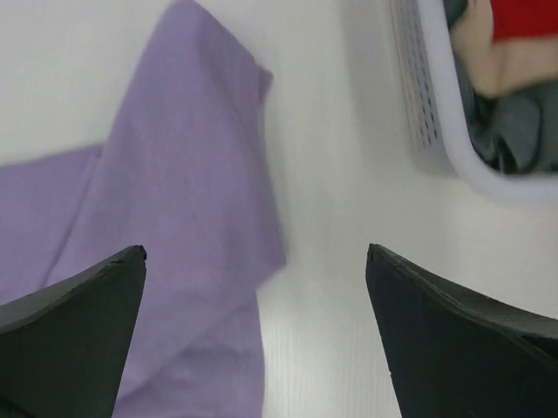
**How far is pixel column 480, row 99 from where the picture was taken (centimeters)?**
about 22.8 cm

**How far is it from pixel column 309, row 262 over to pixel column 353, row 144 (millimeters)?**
about 100 mm

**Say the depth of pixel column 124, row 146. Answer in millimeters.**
about 273 mm

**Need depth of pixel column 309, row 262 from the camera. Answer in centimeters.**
about 28.4 cm

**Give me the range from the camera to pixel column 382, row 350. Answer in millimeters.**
about 283 mm

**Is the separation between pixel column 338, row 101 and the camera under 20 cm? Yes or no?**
no

